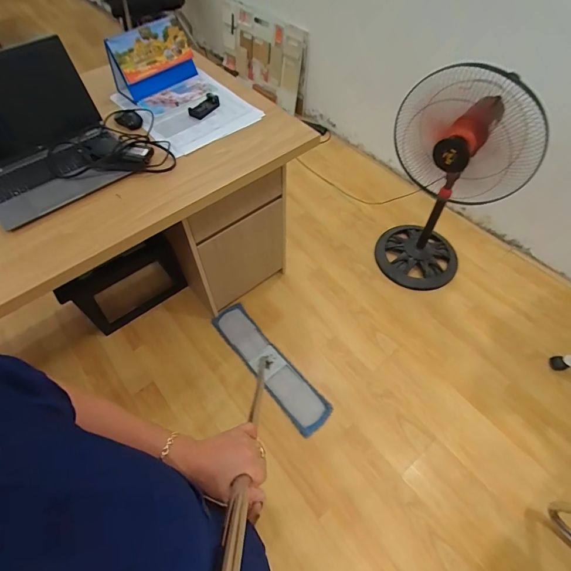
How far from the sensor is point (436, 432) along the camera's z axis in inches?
50.01

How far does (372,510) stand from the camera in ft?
3.73

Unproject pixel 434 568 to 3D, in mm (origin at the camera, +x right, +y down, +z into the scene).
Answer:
(445, 848, 1049)

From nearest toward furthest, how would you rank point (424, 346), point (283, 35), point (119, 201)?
1. point (119, 201)
2. point (424, 346)
3. point (283, 35)

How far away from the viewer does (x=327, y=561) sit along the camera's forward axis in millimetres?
1070

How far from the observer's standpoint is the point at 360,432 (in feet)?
4.16

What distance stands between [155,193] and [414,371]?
3.669ft

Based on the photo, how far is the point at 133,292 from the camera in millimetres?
1587

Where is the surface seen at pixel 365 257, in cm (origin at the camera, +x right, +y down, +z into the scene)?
(38.6, -13.4, 169.1)

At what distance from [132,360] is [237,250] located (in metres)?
0.62

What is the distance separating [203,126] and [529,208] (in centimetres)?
146.2

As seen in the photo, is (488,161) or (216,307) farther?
(216,307)

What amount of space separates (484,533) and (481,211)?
1313mm

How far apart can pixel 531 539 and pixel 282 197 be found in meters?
1.32

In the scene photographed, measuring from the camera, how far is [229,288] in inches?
59.27

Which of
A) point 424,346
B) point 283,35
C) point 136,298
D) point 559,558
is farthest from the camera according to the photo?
point 283,35

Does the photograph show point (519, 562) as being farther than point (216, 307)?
No

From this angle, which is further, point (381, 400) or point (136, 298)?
point (136, 298)

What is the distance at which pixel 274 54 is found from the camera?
232.3cm

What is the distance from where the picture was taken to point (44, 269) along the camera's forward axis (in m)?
0.72

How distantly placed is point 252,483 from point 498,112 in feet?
3.98

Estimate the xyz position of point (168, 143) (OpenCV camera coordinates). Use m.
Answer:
(-0.320, -0.387, 0.957)

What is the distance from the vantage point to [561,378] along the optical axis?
1.30 meters
